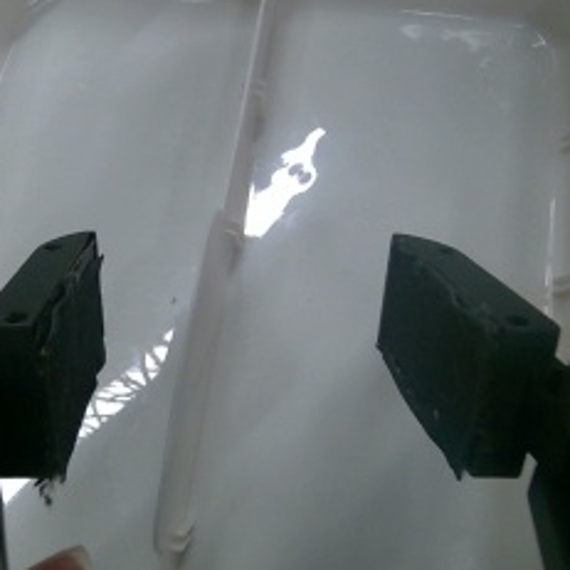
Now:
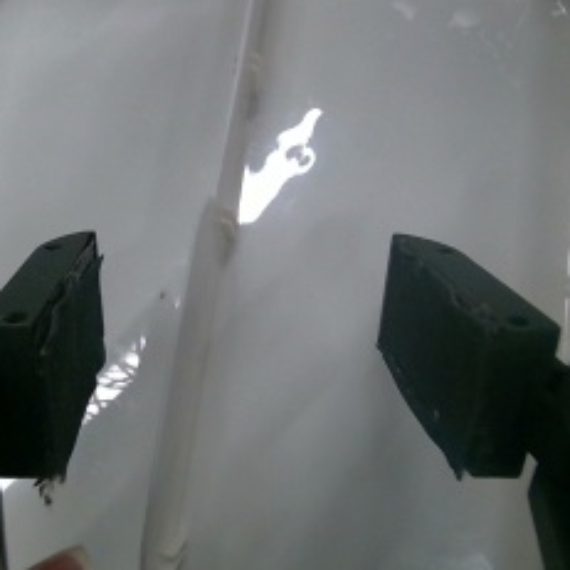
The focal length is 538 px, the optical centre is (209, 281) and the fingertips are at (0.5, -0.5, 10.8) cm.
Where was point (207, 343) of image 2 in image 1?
[213, 345]
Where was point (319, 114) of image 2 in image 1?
[321, 134]
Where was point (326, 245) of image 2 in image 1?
[326, 256]
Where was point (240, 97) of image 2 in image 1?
[247, 118]
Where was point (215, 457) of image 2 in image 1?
[221, 457]
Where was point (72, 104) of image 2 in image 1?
[93, 125]
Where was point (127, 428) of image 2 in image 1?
[139, 426]
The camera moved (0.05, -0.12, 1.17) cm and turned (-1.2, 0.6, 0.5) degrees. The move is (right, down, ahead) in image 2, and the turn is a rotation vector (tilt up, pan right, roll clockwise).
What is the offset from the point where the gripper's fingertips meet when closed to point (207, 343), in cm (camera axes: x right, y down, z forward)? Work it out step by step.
Match in image 1: (213, 345)
Lens distortion: small
Without the rotation = (213, 345) rotated by (1.2, -0.6, -0.5) degrees = (208, 334)
Disparity in y = 334 - 343 = -9 px, too small to triangulate
Estimated depth: about 12.7 cm
Right of the camera = (x - centre x) * depth / focal length = (207 - 209) * 12.7 / 538 = 0.0 cm
Down from the camera = (y - centre y) * depth / focal length = (343 - 281) * 12.7 / 538 = 1.5 cm
Offset = (right, down, depth) - fingertips = (0.0, 1.5, 12.7) - (0.5, -0.5, 10.8) = (-0.5, 2.0, 1.9) cm
Between the fingers? no
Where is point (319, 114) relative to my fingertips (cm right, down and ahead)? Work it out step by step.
Match in image 1: (321, 134)
Lens distortion: small
Without the rotation = (321, 134) rotated by (1.2, -0.6, -0.5) degrees = (314, 121)
Disparity in y = 121 - 114 = 7 px, too small to triangulate
Estimated depth: about 13.5 cm
Right of the camera = (x - centre x) * depth / focal length = (319 - 209) * 13.5 / 538 = 2.8 cm
Down from the camera = (y - centre y) * depth / focal length = (114 - 281) * 13.5 / 538 = -4.2 cm
Offset = (right, down, depth) - fingertips = (2.8, -4.2, 13.5) - (0.5, -0.5, 10.8) = (2.3, -3.7, 2.7) cm
Between the fingers? no
